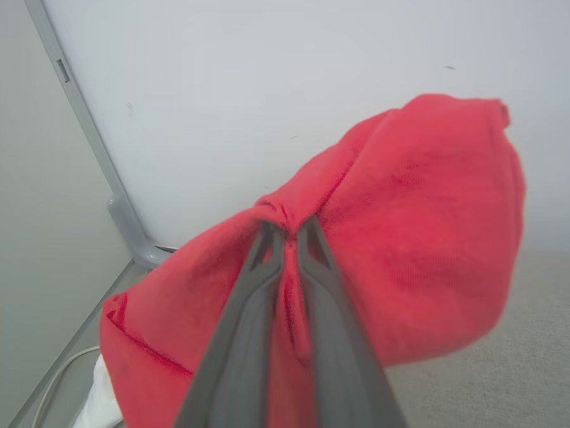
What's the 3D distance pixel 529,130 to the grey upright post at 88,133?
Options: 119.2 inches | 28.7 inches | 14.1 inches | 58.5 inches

28.7 inches

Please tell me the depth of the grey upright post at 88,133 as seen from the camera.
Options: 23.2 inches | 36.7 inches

23.2 inches

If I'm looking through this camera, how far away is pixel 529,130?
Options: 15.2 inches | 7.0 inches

15.2 inches

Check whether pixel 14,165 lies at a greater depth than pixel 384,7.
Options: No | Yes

Yes

